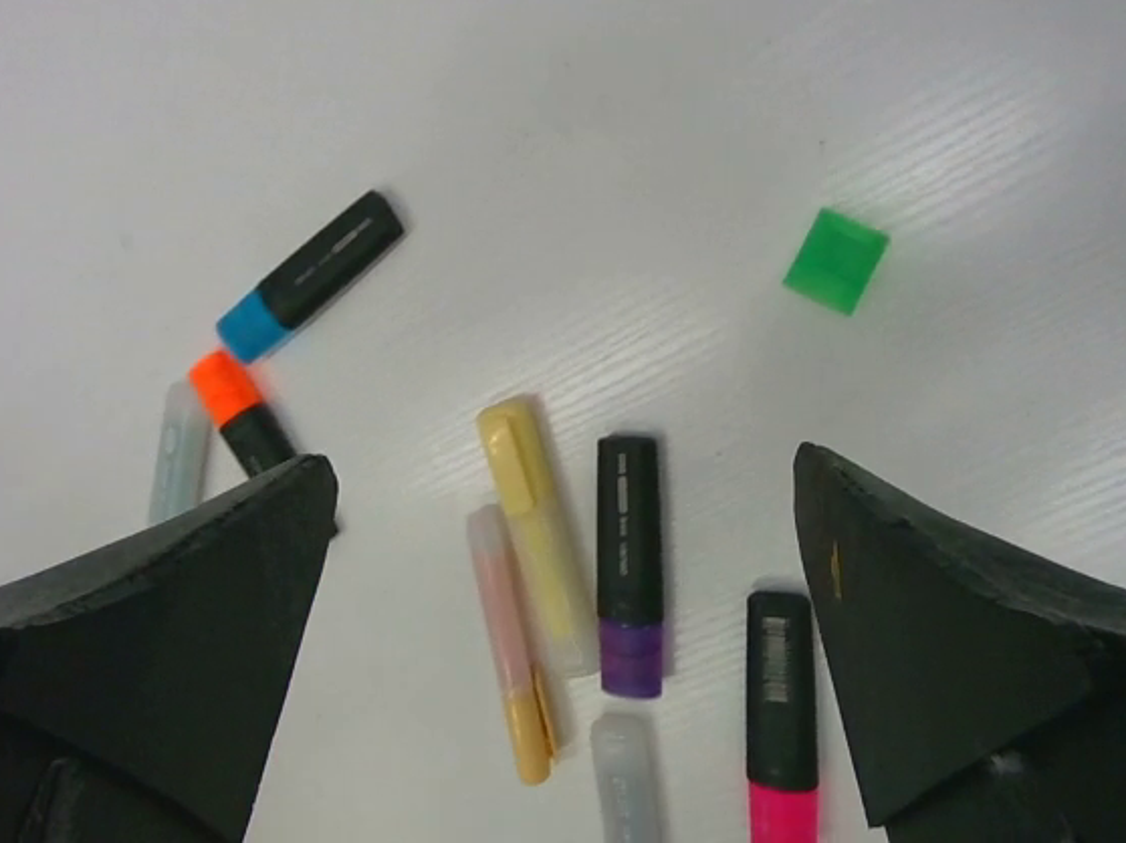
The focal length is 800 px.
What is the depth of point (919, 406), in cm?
27.9
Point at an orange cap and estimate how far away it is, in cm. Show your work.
Location: (224, 388)
Edge pixels: (208, 356), (239, 413)
Size in the image = √((239 − 208)² + (413 − 356)²) = 65 px
Real size ≈ 3.1 cm
Depth = focal length × real size / size in the image = 800 × 3.1 / 65 = 38.2 cm
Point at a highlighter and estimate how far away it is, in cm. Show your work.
Location: (507, 424)
Edge pixels: (502, 404), (579, 673)
Size in the image = √((579 − 502)² + (673 − 404)²) = 280 px
Real size ≈ 11.7 cm
Depth = focal length × real size / size in the image = 800 × 11.7 / 280 = 33.4 cm
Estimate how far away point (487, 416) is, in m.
0.326
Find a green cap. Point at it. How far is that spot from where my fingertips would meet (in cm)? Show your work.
Where the fingertips would meet: at (560, 468), depth ≈ 14.9 cm
Green cap: at (834, 267), depth ≈ 27.3 cm
Forward = object depth − fingertip depth = 27.3 − 14.9 = 12.4 cm
Right of the fingertips ≈ 8.9 cm
Down from the fingertips ≈ -5.3 cm
Distance = √(forward² + right² + down²) = √(12.4² + 8.9² + (-5.3)²) = 16.2 cm
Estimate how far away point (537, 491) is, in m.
0.323
